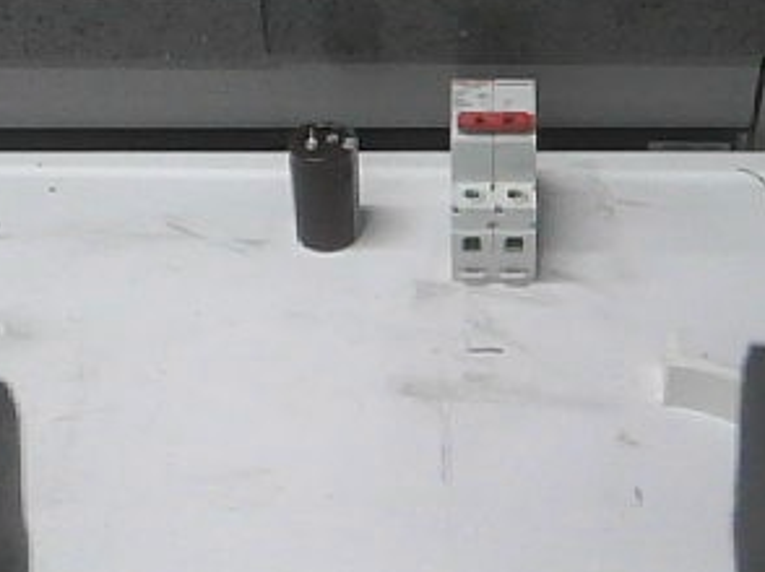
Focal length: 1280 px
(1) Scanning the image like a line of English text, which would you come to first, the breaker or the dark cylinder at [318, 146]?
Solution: the dark cylinder
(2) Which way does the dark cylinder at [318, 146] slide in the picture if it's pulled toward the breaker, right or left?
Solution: right
